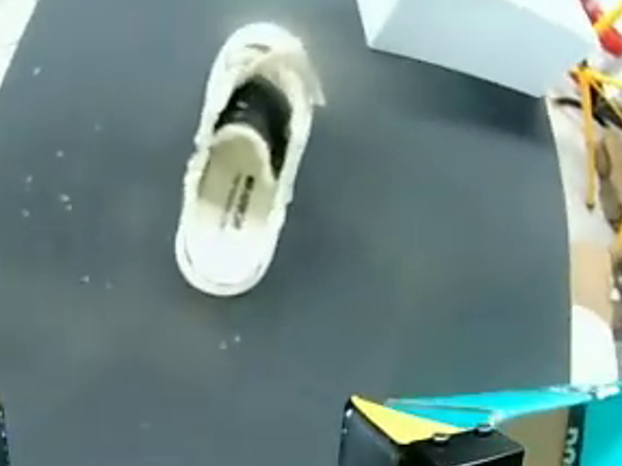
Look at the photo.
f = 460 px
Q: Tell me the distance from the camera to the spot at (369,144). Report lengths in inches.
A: Roughly 18.4 inches
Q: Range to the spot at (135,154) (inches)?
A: Roughly 15.0 inches
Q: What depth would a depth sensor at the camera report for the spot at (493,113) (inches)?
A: Roughly 21.7 inches
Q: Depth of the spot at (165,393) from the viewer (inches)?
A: Roughly 13.1 inches
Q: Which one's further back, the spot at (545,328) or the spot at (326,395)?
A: The spot at (545,328)
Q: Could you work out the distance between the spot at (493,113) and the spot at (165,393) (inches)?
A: Roughly 19.7 inches
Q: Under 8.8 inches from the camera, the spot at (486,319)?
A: No
